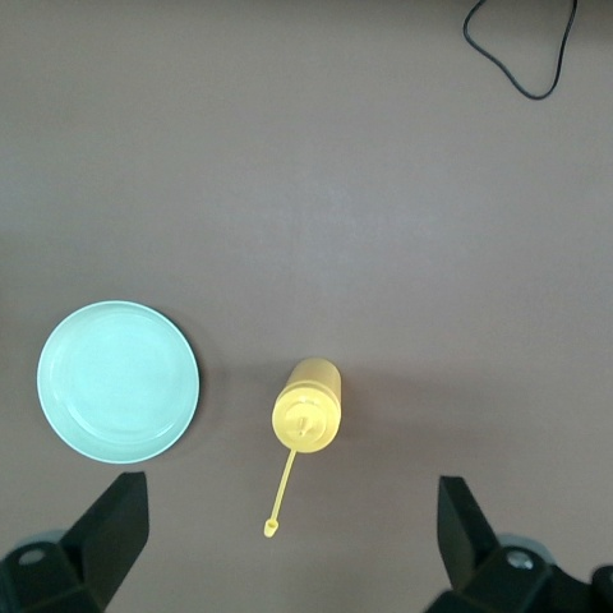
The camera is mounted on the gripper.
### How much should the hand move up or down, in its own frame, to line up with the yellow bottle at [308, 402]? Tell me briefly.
You'd move 57 mm down.

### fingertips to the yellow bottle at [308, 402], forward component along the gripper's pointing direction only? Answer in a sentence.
Ignoring sideways offset, the yellow bottle at [308, 402] is ahead of the fingertips along the gripper's axis by 275 mm.

